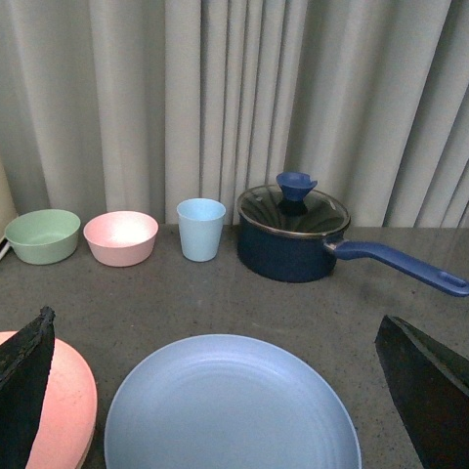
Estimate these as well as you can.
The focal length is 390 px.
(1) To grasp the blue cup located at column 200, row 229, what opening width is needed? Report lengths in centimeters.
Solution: 6.6 centimeters
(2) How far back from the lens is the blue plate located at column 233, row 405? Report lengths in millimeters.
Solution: 386 millimeters
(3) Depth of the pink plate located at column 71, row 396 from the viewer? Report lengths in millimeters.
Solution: 378 millimeters
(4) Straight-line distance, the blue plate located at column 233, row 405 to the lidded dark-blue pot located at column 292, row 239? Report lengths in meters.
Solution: 0.243 meters
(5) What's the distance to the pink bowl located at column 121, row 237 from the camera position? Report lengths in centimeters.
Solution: 66.7 centimeters
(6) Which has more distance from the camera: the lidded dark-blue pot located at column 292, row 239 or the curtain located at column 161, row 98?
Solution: The curtain
